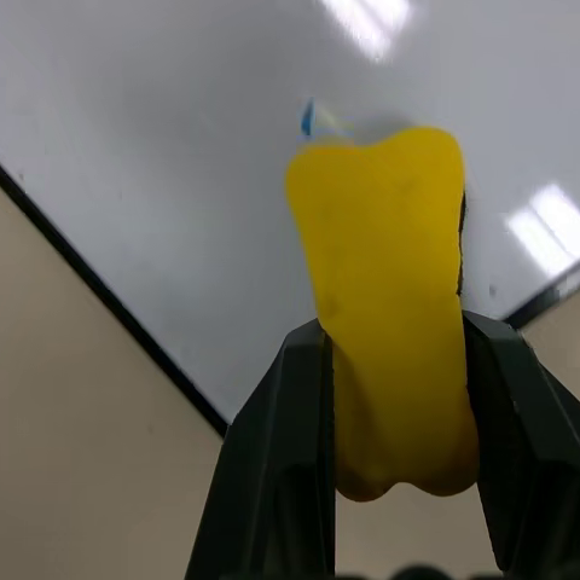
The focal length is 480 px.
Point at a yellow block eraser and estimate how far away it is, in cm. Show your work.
Location: (384, 301)
Endpoints: (370, 144), (422, 488)
Size in the image = √((422 − 370)² + (488 − 144)²) = 348 px
Real size ≈ 6.2 cm
Distance = focal length × real size ÷ size in the image = 480 × 6.2 ÷ 348 = 8.6 cm
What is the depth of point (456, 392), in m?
0.080
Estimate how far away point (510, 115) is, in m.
0.104
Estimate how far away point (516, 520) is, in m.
0.067
